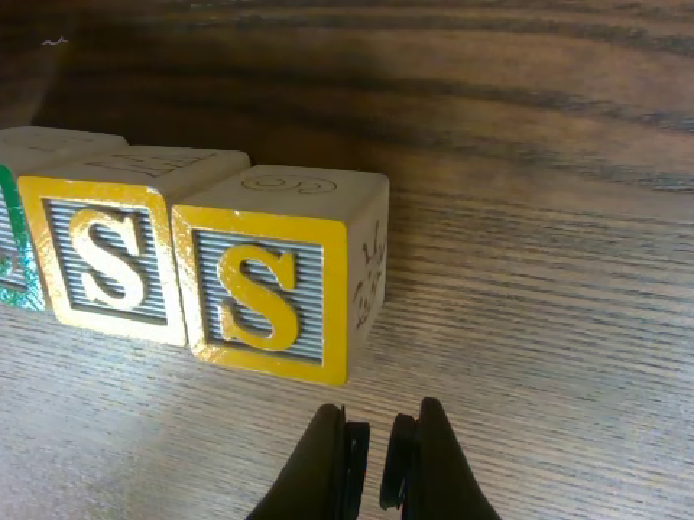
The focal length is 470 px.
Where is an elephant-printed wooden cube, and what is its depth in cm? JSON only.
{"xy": [281, 233], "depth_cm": 7.1}
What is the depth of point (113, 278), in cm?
8.4
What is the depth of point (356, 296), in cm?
7.8
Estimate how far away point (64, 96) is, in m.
0.108
